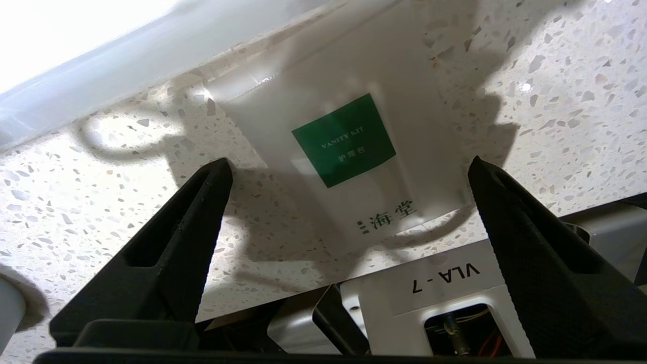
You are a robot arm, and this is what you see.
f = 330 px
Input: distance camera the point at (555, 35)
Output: Around 10.4cm.
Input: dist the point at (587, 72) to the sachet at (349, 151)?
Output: Just about 8.7cm.
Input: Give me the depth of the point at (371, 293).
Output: Approximately 30.8cm.
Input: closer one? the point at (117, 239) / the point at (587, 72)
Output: The point at (587, 72), I think.
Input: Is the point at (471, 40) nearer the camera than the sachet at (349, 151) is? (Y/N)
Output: Y
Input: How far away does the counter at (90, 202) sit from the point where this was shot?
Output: Depth: 13.1cm.
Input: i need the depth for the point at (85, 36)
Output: 9.3cm.
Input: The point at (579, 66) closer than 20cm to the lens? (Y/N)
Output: Y
